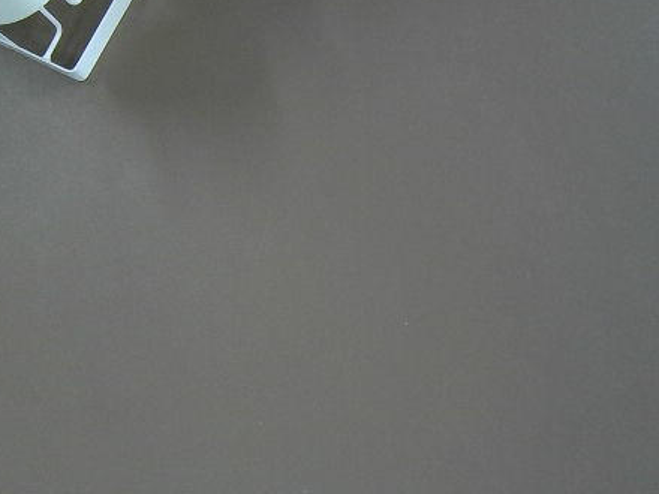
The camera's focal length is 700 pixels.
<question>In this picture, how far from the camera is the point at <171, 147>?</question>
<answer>About 0.465m</answer>
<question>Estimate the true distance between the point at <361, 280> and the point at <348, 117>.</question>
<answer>About 0.105m</answer>
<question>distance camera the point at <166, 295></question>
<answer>About 0.445m</answer>
